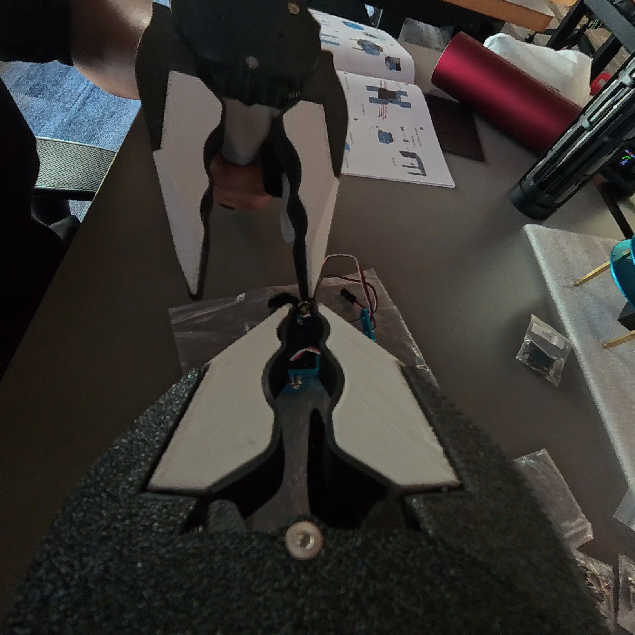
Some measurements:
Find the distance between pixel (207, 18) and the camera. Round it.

Pixel (207, 18) sits about 16 centimeters away.

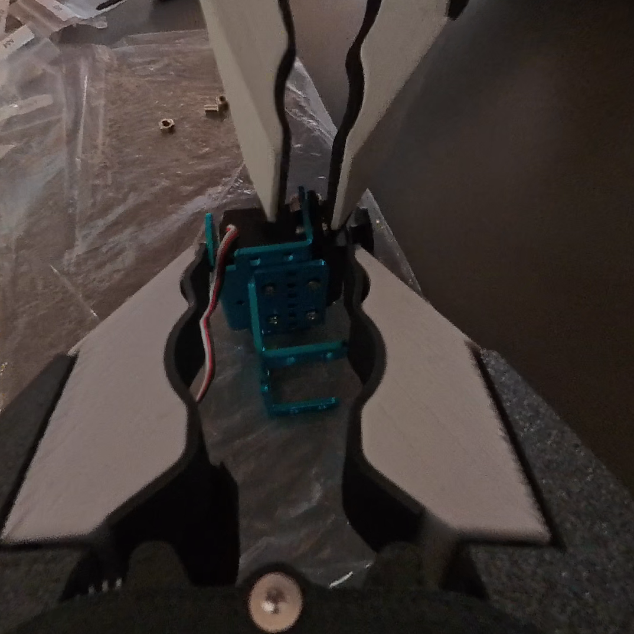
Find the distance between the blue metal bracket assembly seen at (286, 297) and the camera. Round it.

The blue metal bracket assembly seen at (286, 297) sits about 16 centimeters away.

